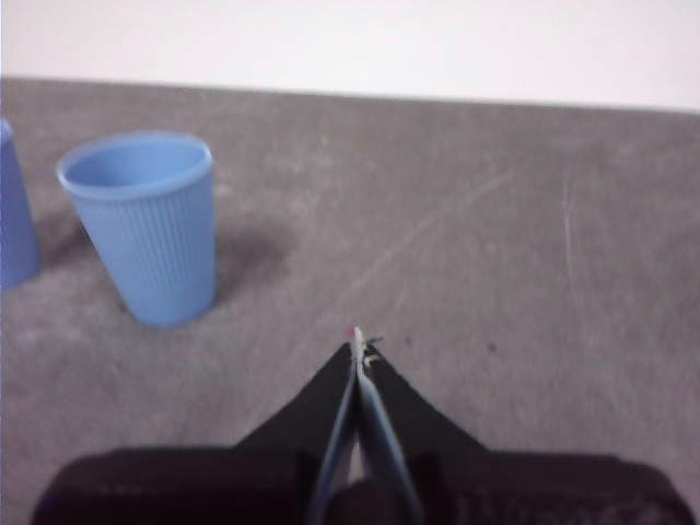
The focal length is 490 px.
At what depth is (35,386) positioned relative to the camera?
281mm

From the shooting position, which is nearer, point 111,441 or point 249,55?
point 111,441

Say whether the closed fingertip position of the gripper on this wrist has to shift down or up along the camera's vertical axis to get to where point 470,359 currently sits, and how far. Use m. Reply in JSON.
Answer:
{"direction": "down", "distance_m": 0.035}

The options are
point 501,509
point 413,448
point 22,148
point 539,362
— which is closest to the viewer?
point 501,509

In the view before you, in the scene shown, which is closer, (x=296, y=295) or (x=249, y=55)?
(x=296, y=295)

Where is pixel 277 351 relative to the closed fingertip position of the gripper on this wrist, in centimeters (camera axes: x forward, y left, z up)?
(17.3, 5.1, -3.1)

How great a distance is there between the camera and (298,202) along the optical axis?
0.46 metres

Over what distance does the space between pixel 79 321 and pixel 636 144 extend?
1.945 feet

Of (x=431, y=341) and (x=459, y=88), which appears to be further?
(x=459, y=88)

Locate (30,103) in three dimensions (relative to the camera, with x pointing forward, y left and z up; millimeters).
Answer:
(670, 446, 214)

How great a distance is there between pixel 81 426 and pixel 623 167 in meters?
0.54

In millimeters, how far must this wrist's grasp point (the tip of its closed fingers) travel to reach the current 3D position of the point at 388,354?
176

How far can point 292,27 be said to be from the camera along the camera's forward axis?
0.69 m

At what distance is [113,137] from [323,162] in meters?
0.26

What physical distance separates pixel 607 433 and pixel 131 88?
74.6 cm

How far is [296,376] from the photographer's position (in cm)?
29.1

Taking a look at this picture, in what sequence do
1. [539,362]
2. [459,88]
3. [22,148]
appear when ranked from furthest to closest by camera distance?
[459,88] > [22,148] > [539,362]

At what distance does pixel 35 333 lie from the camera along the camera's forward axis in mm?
316

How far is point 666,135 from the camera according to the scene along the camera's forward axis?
1.989 feet

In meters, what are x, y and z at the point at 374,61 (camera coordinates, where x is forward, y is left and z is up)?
(0.701, -0.022, 0.283)

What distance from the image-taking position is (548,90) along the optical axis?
2.272ft

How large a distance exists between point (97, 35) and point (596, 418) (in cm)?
80.2

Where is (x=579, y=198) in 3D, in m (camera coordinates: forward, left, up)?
(0.469, -0.208, 0.059)

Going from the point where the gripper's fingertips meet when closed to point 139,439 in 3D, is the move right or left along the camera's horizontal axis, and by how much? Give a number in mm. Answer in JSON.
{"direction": "left", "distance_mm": 112}

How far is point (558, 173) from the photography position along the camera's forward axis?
20.24 inches

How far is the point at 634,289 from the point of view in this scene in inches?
14.18

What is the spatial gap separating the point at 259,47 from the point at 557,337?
0.59 m
